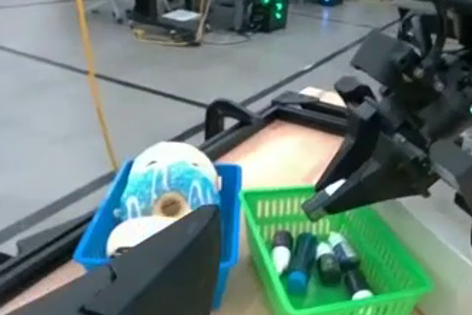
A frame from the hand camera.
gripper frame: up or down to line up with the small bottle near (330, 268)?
Down
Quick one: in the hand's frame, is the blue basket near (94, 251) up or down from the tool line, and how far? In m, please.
Down: 0.137 m
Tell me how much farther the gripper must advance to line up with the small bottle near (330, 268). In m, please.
0.235 m
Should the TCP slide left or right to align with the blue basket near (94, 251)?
Left
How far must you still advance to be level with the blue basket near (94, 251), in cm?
19.3 cm
